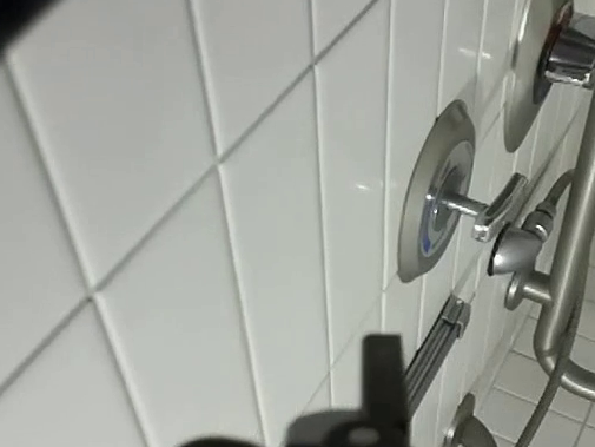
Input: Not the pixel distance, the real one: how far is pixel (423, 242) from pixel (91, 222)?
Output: 364 mm
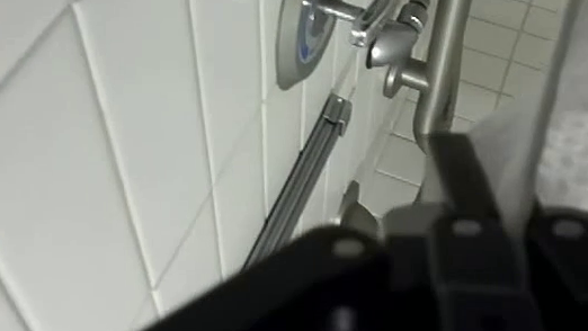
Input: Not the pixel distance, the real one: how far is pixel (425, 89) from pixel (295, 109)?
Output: 471 mm
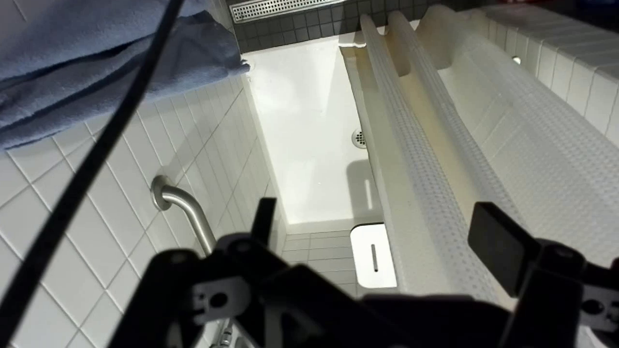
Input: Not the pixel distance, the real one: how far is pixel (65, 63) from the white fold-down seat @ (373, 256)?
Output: 1161 mm
